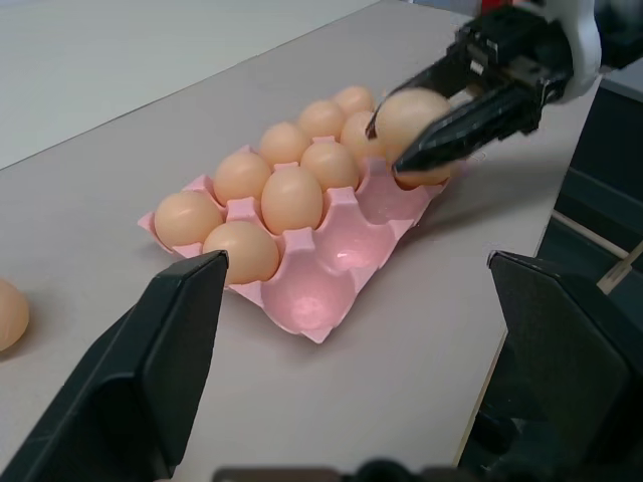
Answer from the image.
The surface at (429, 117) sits 0.218 metres from the camera.
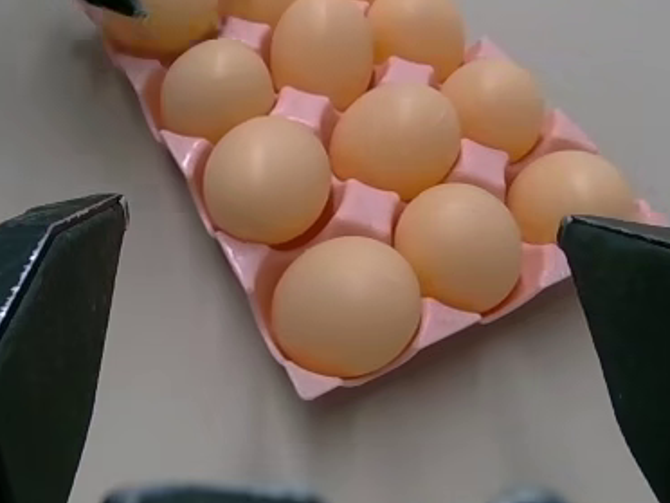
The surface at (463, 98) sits 0.256 metres from the camera.
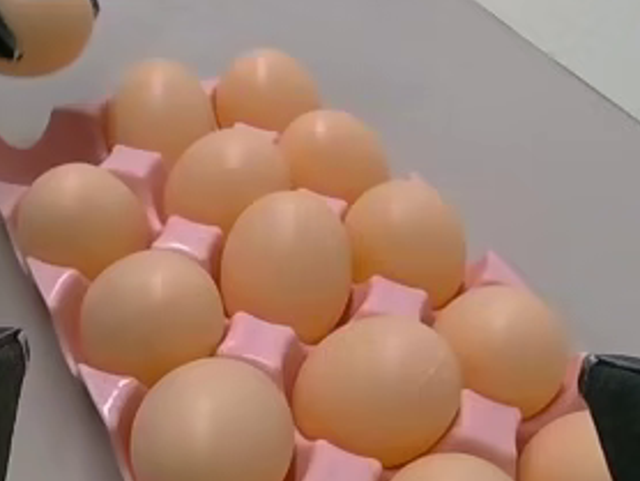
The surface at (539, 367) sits 0.263 metres from the camera.
